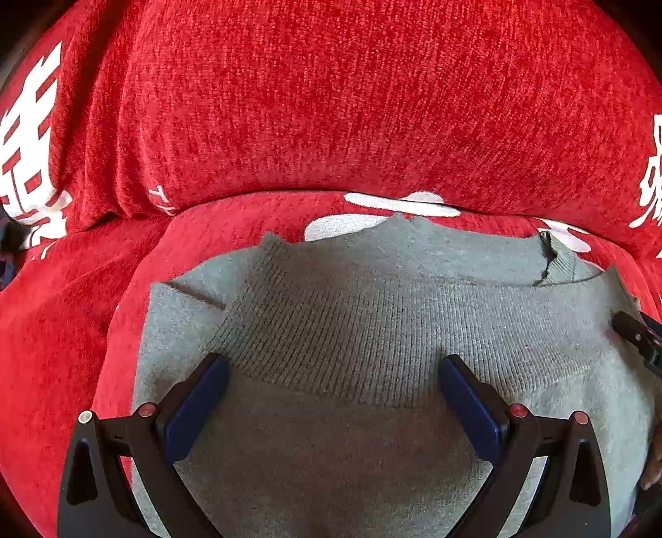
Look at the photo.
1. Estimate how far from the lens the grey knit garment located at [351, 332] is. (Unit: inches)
About 4.7 in
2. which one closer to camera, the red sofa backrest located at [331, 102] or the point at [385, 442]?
The point at [385, 442]
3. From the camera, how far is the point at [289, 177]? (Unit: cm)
About 18.3 cm
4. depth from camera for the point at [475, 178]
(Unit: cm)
About 15.8 cm
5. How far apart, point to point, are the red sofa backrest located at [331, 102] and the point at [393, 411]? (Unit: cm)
About 16.2 cm
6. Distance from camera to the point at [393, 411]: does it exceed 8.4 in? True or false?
False
